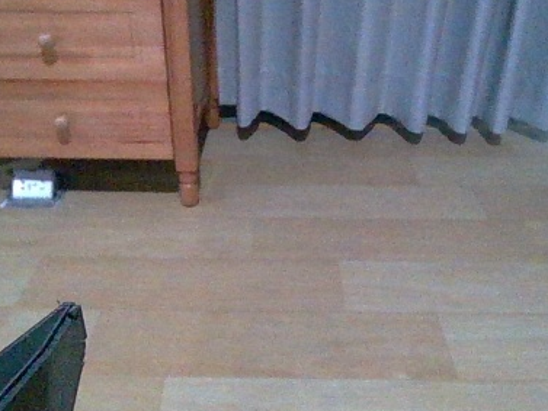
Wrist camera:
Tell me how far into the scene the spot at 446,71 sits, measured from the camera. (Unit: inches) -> 46.7 inches
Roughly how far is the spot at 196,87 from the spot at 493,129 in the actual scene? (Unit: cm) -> 66.4 centimeters
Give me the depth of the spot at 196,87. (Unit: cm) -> 101.7 centimeters
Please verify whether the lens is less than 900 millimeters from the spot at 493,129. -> no
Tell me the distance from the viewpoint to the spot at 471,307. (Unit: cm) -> 89.0 centimeters
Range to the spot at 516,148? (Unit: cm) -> 131.9 centimeters
